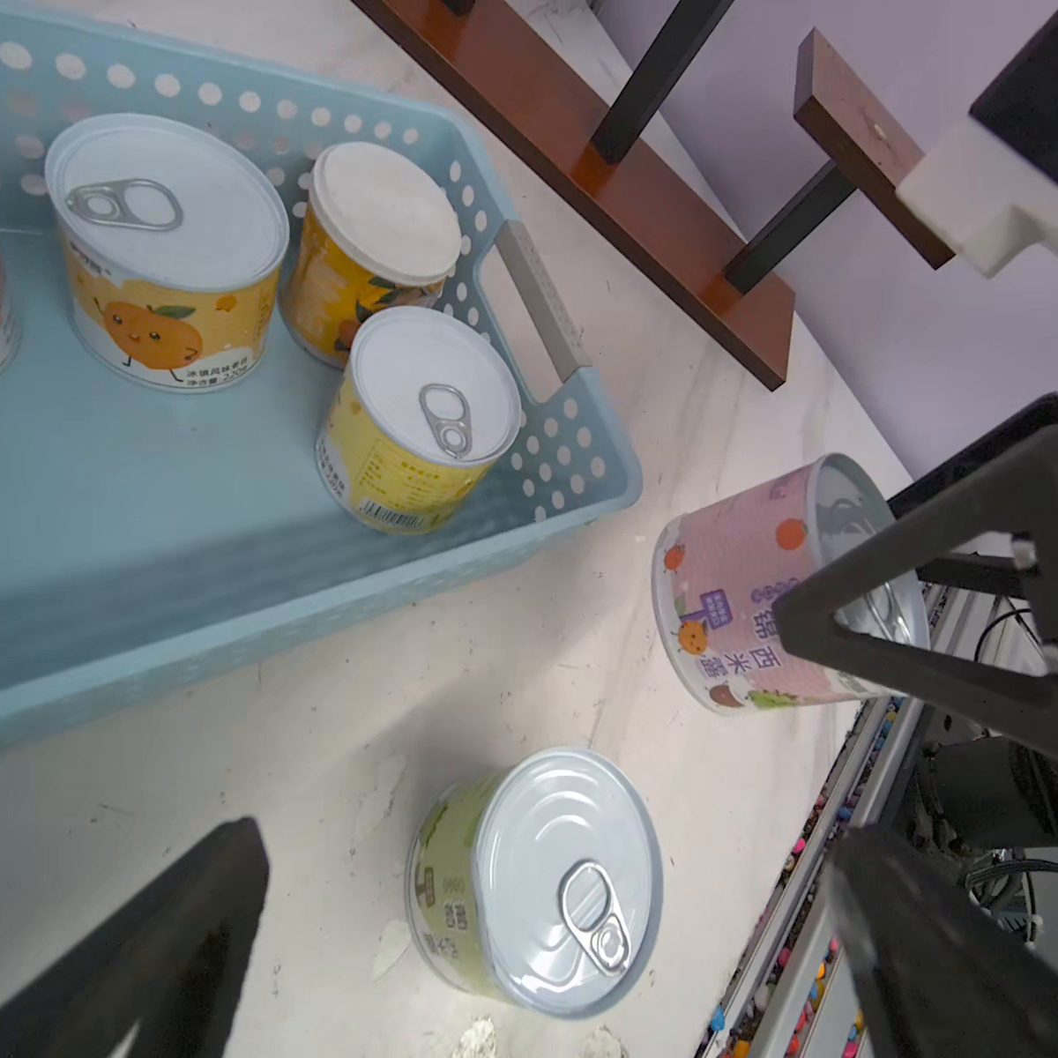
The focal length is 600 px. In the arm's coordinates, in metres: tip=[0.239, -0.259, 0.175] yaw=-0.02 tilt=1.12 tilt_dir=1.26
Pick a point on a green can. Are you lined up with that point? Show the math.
Green can: pixel (540, 884)
Spot straight below the gripper: (325, 896)
Offset right in the picture ≈ 0.054 m
Offset up in the picture ≈ 0.002 m
Picture right, in the arm's axes = (cos(yaw), sin(yaw)) = (cos(-0.02), sin(-0.02)) = (1.000, -0.020)
Picture up, in the arm's axes = (-sin(yaw), cos(yaw)) = (0.020, 1.000)
Move = offset right × picture right + offset up × picture up = 0.054 × (1.000, -0.020) + 0.002 × (0.020, 1.000) = (0.054, 0.001) m
Target = tip + move = (0.239, -0.259) + (0.054, 0.001) = (0.293, -0.258) m
Length of the move = √(0.054² + 0.001²) = 0.054 m
Lined up (within 0.02 m)? 0.054 ≥ 0.02, so no
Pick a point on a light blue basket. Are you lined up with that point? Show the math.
Light blue basket: pixel (92, 587)
Spot straight below the gripper: (325, 896)
Offset right in the picture ≈ -0.099 m
Offset up in the picture ≈ 0.085 m
Picture right, in the arm's axes = (cos(yaw), sin(yaw)) = (cos(-0.02), sin(-0.02)) = (1.000, -0.020)
Picture up, in the arm's axes = (-sin(yaw), cos(yaw)) = (0.020, 1.000)
Move = offset right × picture right + offset up × picture up = -0.099 × (1.000, -0.020) + 0.085 × (0.020, 1.000) = (-0.097, 0.087) m
Target = tip + move = (0.239, -0.259) + (-0.097, 0.087) = (0.142, -0.172) m
Length of the move = √((-0.097)² + 0.087²) = 0.130 m
Lined up (within 0.02 m)? 0.130 ≥ 0.02, so no
